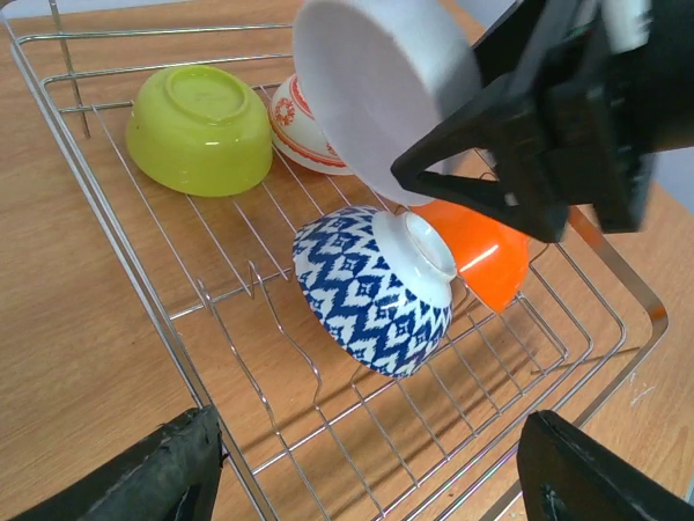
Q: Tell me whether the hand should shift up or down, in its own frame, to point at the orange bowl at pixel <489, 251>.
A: down
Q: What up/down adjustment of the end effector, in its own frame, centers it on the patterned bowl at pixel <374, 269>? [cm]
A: 3 down
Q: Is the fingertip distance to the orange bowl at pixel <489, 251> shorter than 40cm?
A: Yes.
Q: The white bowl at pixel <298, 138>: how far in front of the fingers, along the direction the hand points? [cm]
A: 32
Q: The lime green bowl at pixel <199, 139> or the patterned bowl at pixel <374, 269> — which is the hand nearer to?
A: patterned bowl
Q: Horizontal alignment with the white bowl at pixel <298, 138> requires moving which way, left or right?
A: left
